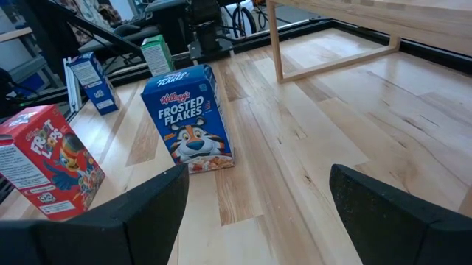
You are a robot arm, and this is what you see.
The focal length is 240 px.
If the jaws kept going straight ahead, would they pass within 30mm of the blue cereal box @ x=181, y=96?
No.

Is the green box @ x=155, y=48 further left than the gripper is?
Yes.

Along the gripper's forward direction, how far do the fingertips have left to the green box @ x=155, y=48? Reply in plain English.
Looks like 410mm.

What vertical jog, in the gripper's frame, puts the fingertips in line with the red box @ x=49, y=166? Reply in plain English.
Move 69mm down.

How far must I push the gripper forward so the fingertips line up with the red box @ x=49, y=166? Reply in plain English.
134mm forward.

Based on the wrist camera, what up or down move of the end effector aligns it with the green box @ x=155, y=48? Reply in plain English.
Approximately 48mm up.

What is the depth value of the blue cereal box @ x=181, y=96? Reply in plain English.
Looks like 252mm.

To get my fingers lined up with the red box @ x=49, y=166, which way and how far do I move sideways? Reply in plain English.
That's 217mm to the left.

